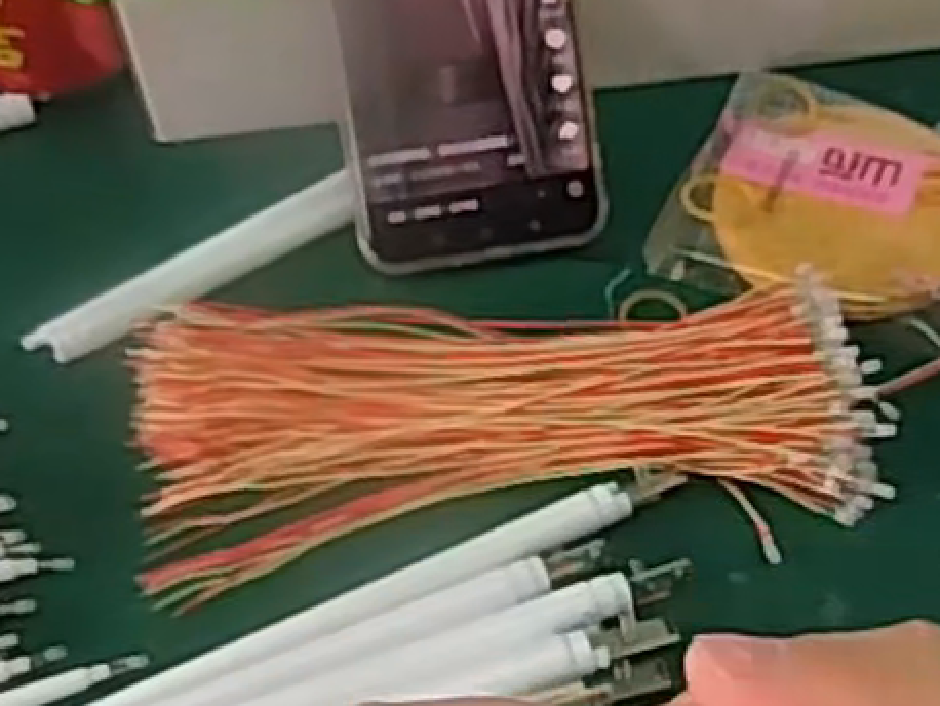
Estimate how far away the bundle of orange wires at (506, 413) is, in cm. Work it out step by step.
Endpoints: (136, 456), (876, 408)
Real size ≈ 20.9 cm
Size in the image = sqrt((876 - 136)^2 + (456 - 408)^2) = 742 px
Focal length ≈ 1500 px
Depth = focal length * real size / size in the image = 1500 * 20.9 / 742 = 42.3 cm
